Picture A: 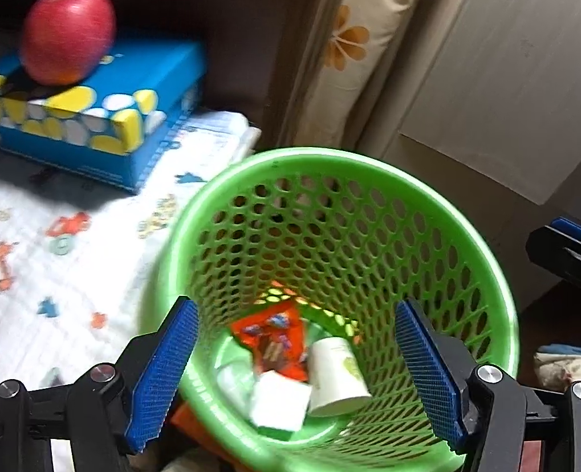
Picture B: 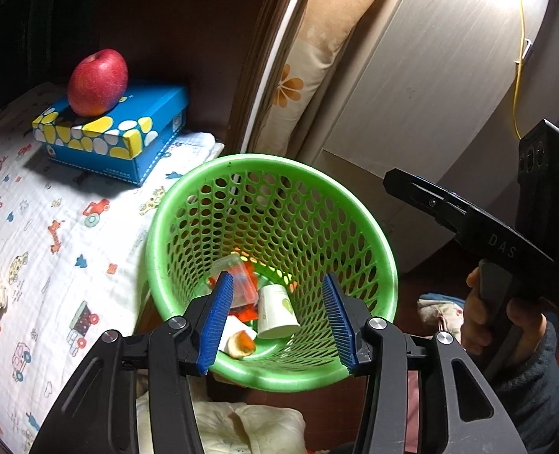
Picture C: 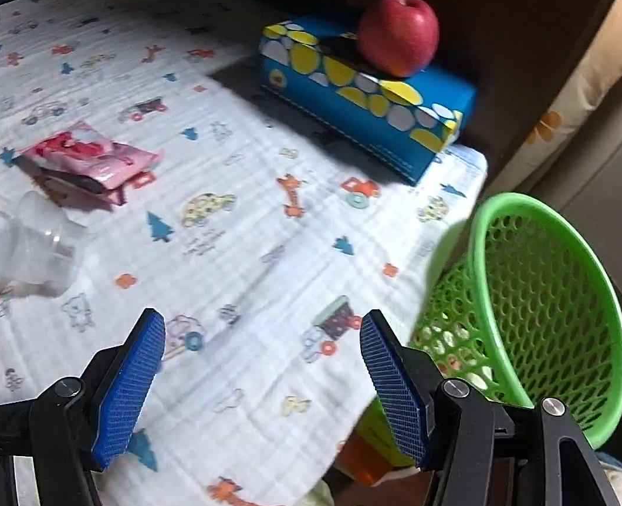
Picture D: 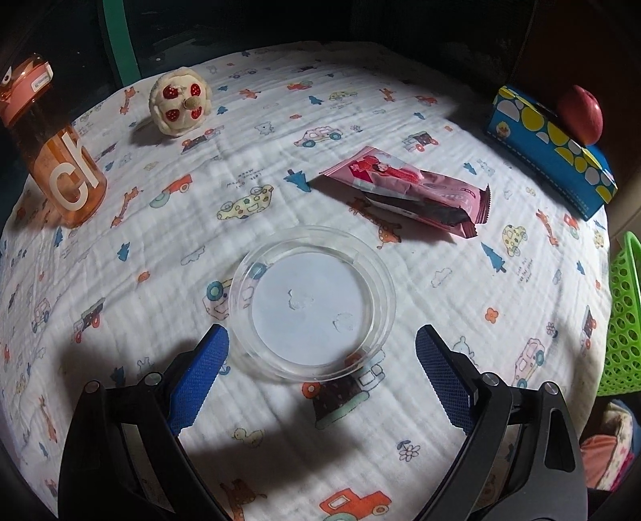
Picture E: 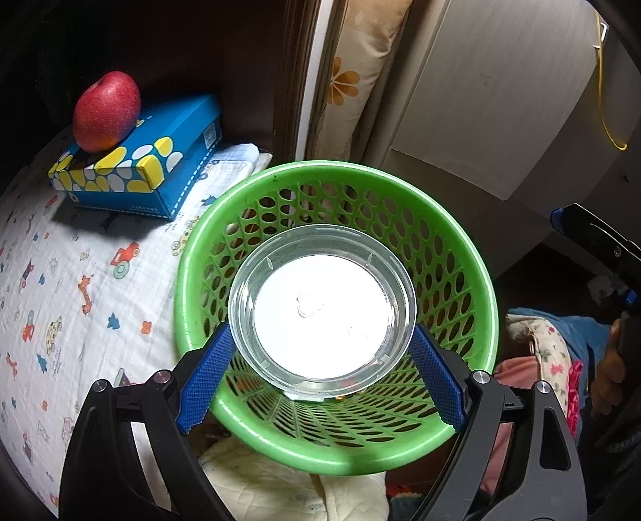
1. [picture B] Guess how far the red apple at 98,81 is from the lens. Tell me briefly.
Maybe 0.169 m.
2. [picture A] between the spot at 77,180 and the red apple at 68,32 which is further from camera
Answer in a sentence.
The spot at 77,180 is further away.
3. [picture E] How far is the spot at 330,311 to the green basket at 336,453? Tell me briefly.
About 0.090 m.
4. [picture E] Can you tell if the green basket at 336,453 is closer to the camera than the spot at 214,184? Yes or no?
yes
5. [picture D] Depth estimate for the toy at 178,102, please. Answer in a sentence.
It's roughly 0.197 m from the lens.
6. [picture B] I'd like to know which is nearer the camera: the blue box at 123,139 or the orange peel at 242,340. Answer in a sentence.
That would be the blue box.
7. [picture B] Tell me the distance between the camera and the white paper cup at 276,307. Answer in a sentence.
Its depth is about 0.371 m.
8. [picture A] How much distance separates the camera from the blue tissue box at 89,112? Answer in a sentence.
The camera is 0.215 m from the blue tissue box at 89,112.
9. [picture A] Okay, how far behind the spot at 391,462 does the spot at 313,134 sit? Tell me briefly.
0.574 m behind.
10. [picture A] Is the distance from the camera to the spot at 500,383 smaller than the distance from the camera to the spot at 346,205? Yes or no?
yes
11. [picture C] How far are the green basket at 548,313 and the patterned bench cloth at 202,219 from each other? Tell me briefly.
~0.434 m
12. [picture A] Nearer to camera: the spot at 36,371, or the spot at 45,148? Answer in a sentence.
The spot at 36,371 is the nearer one.
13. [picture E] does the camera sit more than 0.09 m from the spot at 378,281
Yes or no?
yes
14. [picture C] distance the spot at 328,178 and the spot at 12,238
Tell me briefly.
Approximately 0.288 m.
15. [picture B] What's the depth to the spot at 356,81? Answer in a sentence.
It's roughly 0.454 m from the lens.
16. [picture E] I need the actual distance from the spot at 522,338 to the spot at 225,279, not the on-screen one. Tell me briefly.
Close to 0.712 m.
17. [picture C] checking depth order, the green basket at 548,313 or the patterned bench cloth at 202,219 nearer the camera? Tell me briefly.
Should be the patterned bench cloth.
